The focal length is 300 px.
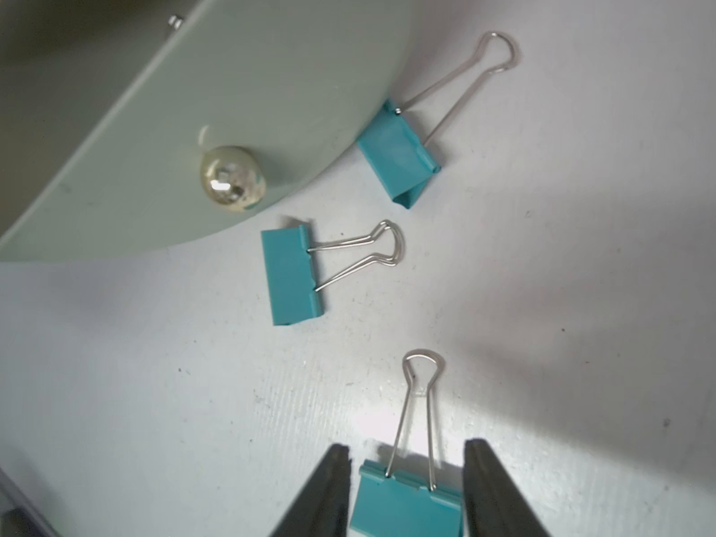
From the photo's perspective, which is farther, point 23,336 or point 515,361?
point 23,336

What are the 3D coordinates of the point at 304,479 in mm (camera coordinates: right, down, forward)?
(-29, 109, 165)

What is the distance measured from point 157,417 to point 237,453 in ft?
0.28

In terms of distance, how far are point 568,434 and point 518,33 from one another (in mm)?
148

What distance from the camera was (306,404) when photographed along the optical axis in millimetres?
166

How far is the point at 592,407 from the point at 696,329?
40mm

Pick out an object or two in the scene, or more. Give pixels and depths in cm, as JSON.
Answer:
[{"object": "teal clip", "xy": [406, 500], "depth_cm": 13.2}]

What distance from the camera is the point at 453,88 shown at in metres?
0.13

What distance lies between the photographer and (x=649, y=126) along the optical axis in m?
0.10

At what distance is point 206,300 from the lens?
211 mm

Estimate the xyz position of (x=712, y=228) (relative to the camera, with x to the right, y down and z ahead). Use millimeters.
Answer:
(114, -12, 88)

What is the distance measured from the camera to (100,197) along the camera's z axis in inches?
4.07

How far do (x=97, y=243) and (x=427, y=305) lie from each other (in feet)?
0.45

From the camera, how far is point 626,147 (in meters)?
0.10

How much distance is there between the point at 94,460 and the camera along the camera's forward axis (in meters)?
0.27

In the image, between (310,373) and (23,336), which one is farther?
(23,336)

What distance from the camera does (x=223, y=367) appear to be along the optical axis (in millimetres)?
200

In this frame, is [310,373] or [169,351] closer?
[310,373]
